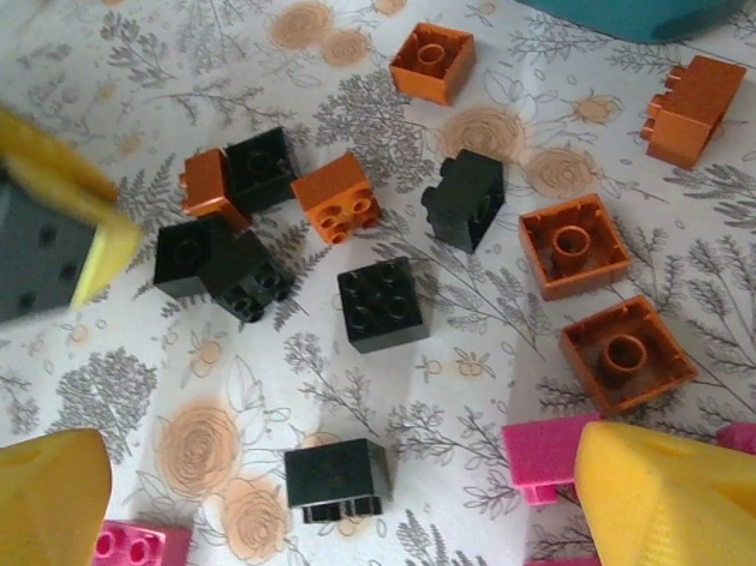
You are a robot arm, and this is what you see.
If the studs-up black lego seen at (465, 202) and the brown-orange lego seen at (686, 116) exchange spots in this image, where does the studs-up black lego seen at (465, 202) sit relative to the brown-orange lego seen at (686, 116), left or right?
Right.
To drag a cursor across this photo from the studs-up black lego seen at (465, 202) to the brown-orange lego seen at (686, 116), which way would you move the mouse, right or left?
Right.
